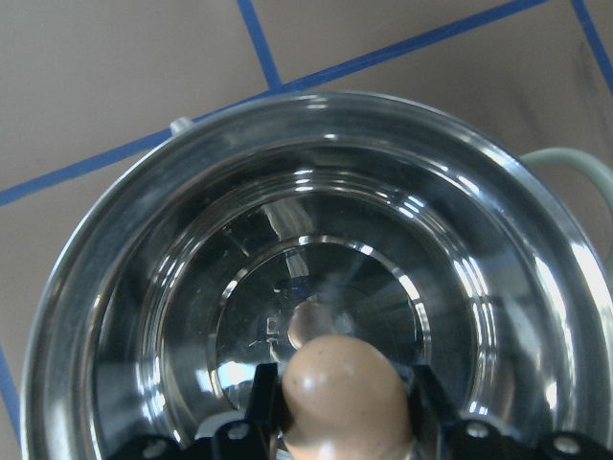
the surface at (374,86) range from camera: 33 centimetres
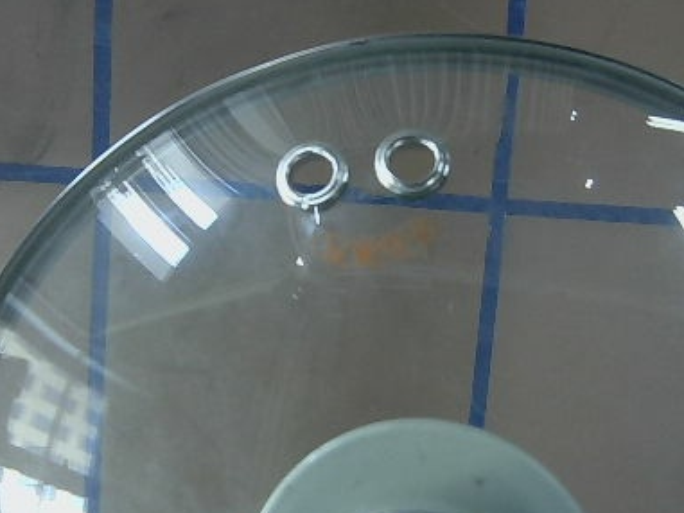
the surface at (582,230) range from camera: 47 centimetres
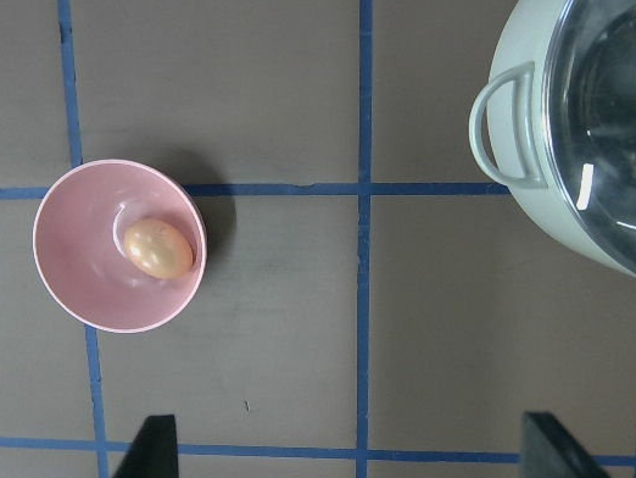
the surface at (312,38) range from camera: 44 centimetres
